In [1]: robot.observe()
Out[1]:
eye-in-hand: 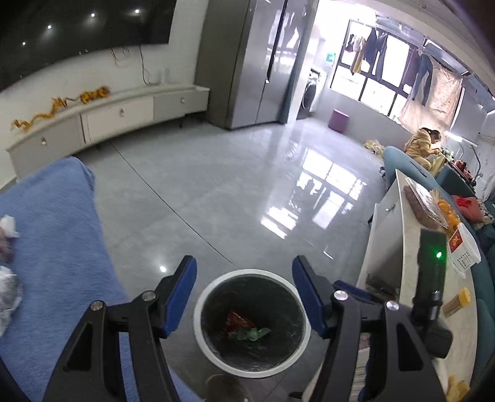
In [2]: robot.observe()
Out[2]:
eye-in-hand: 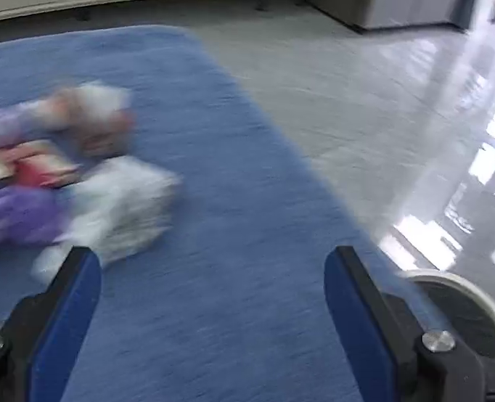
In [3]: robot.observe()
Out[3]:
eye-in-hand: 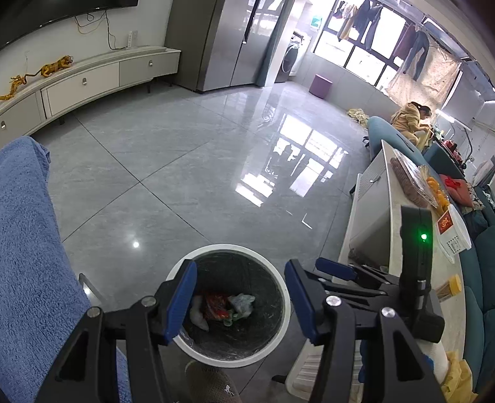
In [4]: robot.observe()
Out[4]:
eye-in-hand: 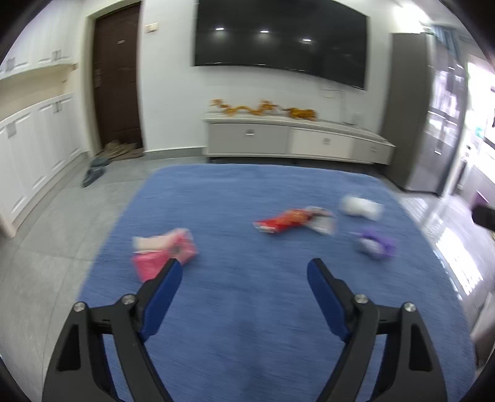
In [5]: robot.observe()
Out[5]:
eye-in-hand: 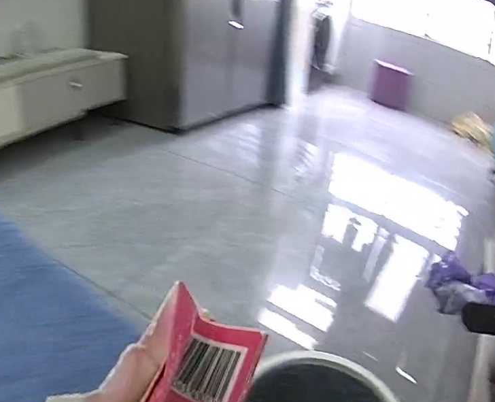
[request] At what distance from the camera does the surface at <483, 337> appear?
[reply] 0.84 meters.
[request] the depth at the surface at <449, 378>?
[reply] 0.91 meters.
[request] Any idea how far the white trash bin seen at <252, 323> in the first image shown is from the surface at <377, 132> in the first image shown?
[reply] 3.56 meters.
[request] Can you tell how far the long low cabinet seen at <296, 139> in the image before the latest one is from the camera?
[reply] 1.36 meters.
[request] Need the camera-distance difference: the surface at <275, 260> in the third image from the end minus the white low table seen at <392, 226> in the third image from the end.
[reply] 0.33 meters.
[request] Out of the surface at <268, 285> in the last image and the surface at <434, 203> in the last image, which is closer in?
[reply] The surface at <268, 285> in the last image.
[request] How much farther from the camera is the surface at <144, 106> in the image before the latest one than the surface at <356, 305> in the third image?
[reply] 1.17 meters.
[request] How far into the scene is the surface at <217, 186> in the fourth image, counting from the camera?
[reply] 0.36 meters.
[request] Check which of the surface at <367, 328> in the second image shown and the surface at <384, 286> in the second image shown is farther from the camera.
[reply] The surface at <384, 286> in the second image shown.
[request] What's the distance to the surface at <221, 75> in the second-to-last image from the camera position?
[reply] 1.23 meters.
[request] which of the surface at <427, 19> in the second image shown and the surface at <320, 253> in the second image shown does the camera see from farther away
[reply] The surface at <427, 19> in the second image shown.
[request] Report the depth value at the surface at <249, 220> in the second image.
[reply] 0.32 meters.
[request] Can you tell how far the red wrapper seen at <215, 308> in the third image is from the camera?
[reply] 0.46 meters.
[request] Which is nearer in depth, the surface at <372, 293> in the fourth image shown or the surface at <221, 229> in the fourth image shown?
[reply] The surface at <372, 293> in the fourth image shown.
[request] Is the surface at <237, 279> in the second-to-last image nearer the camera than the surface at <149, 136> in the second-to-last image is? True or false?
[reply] True.
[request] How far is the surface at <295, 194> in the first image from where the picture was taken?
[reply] 1.17 meters.
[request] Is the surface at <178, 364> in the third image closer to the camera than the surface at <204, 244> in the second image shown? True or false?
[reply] False.
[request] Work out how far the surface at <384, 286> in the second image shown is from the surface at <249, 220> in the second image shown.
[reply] 0.11 meters.
